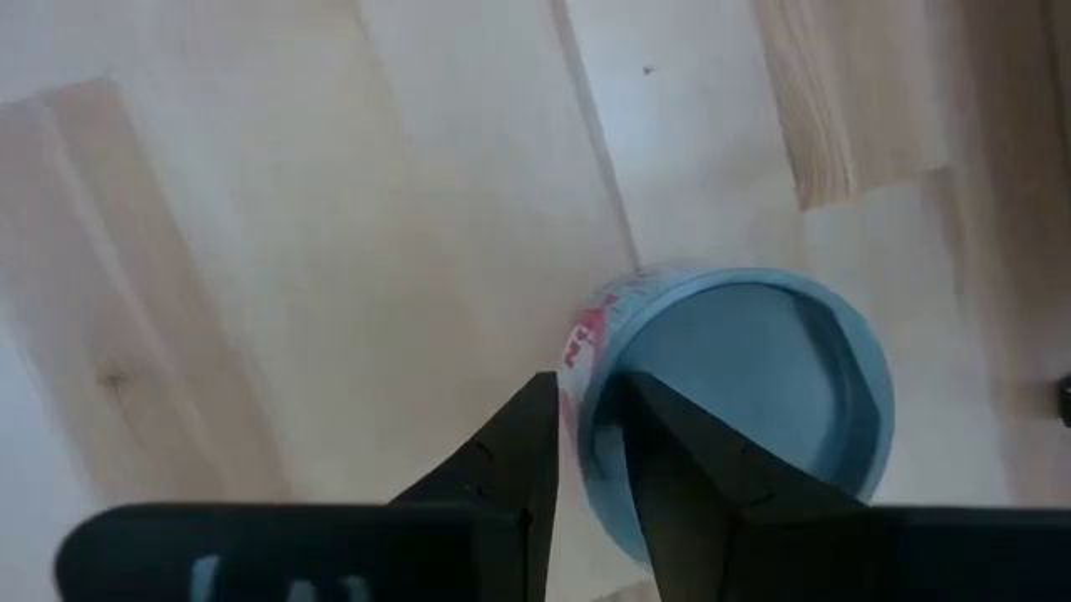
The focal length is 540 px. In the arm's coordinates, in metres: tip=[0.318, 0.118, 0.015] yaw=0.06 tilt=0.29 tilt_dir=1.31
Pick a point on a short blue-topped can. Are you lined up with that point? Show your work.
Short blue-topped can: at (753, 393)
Where the gripper would land: (594, 397)
Gap right in the image ≈ 0.036 m
Gap up in the image ≈ -0.001 m
Image right, in the arm's axes = (cos(yaw), sin(yaw)) = (cos(0.06), sin(0.06)) = (0.998, 0.060)
Image up, in the arm's axes = (-sin(yaw), cos(yaw)) = (-0.060, 0.998)
Move = gap right × image right + gap up × image up = 0.036 × (0.998, 0.060) + (-0.001) × (-0.060, 0.998) = (0.036, 0.001) m
New position = tip + move = (0.318, 0.118) + (0.036, 0.001) = (0.354, 0.119) m
Distance to move = √(0.036² + 0.001²) = 0.036 m
Lined up (within 0.02 m)? 0.036 ≥ 0.02, so no
